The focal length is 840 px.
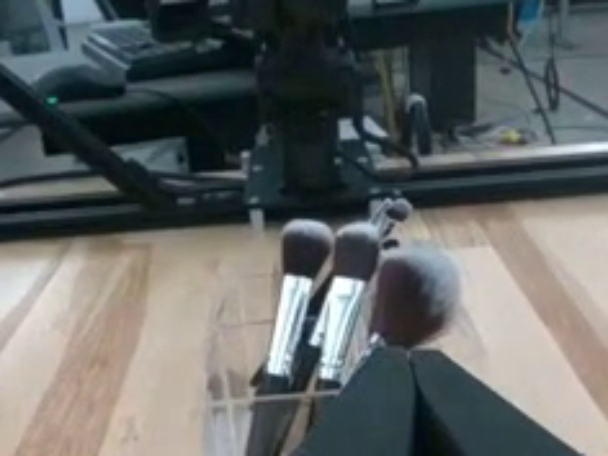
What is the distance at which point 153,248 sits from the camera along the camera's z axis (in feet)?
2.300

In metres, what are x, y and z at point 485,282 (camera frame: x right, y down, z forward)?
(0.129, 0.038, 0.589)

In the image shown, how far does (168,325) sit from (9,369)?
103 millimetres

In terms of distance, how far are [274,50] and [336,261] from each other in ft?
1.294

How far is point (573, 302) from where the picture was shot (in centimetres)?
54.6

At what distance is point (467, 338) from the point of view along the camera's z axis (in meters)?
0.512

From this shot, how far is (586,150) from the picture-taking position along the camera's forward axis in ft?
2.709

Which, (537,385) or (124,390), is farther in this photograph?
(124,390)

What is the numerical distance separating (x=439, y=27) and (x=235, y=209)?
56.2cm

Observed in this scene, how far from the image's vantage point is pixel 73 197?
79.9cm

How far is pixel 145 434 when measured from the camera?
1.447 ft

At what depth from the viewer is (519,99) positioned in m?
4.079

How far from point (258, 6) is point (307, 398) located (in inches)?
11.67

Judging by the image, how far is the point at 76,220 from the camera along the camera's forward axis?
75.1 cm

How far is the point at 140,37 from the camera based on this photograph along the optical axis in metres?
1.291

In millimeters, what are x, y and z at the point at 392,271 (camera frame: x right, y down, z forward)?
(31, 15, 290)

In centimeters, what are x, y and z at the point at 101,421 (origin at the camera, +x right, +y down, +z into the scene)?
(-10.9, 10.5, 45.6)

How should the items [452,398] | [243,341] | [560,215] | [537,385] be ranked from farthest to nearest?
[560,215], [243,341], [537,385], [452,398]

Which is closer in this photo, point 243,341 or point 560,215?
point 243,341

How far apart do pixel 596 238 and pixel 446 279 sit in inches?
16.63

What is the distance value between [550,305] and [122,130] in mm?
620

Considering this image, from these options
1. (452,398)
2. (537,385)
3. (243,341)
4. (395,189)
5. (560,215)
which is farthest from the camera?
(395,189)

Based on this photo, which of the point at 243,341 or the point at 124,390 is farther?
the point at 243,341
